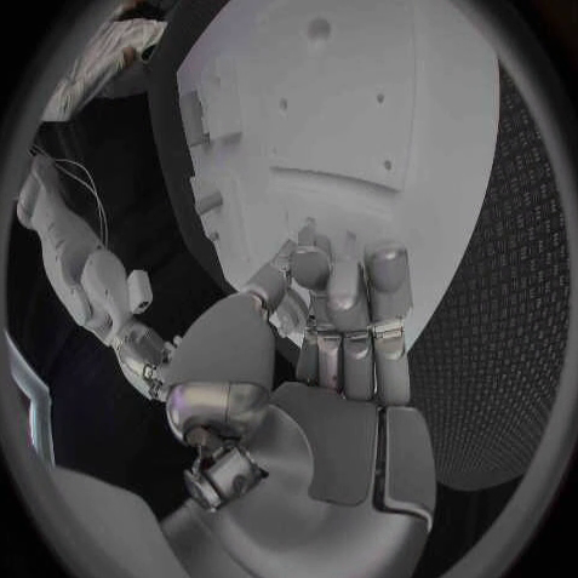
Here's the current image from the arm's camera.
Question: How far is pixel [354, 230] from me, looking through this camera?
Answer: 10.8 cm

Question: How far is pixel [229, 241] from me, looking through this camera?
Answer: 24.8 cm

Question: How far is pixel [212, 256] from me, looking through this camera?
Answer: 42.2 cm

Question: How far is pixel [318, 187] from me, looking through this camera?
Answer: 11.9 cm

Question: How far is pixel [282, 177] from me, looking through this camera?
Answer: 13.6 cm

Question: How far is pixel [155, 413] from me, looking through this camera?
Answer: 52.5 cm

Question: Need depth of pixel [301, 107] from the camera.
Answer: 8.6 cm

